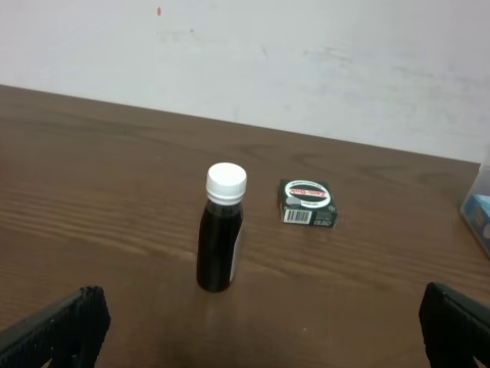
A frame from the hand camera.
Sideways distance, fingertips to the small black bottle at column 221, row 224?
2.7 cm to the left

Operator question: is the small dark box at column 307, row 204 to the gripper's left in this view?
no

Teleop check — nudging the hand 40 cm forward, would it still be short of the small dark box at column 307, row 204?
no

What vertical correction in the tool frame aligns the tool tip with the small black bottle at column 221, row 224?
6.9 cm down

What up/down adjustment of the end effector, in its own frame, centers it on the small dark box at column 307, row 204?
11.6 cm down

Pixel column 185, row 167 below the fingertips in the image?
no

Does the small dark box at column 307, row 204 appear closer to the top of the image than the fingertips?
yes

